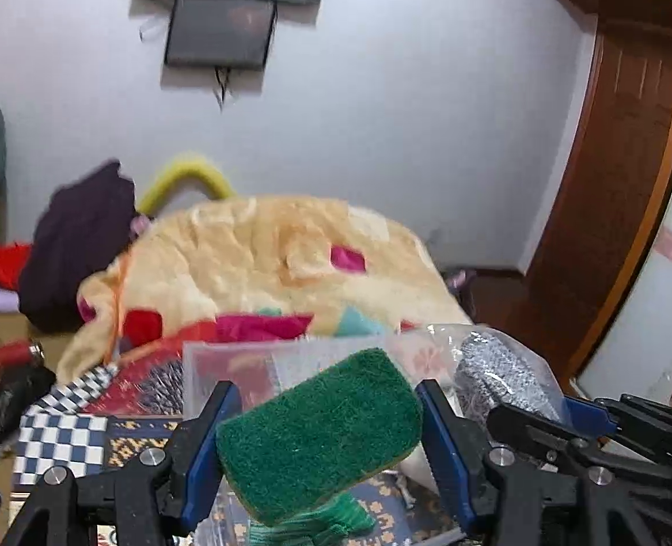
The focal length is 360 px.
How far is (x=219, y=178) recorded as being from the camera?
1399 millimetres

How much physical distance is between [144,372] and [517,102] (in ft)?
6.896

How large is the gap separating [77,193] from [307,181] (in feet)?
3.360

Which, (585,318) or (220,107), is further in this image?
(585,318)

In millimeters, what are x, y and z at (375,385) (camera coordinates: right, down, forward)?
(12, 34, 103)

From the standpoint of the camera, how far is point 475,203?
75.54 inches

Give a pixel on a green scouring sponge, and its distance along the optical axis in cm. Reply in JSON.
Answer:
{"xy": [321, 436], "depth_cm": 9.2}

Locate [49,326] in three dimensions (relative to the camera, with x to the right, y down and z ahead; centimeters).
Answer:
(-62.8, 10.4, 58.1)

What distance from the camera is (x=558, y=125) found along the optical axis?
71.34 inches

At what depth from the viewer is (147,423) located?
23.2 cm

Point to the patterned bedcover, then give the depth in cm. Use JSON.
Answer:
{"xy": [59, 439], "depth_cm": 19.1}

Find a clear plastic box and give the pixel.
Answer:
(215, 370)

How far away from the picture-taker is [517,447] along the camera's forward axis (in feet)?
0.410

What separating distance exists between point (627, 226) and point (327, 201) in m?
1.771

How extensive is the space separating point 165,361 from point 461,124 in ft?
5.740

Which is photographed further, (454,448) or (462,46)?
(462,46)

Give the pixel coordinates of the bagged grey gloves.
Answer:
(502, 375)

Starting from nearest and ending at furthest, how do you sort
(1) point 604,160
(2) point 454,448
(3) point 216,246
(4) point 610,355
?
(2) point 454,448
(3) point 216,246
(4) point 610,355
(1) point 604,160

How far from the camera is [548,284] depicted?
206.5 centimetres

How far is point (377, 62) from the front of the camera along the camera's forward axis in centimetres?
135.6

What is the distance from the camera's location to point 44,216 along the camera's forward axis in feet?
2.130
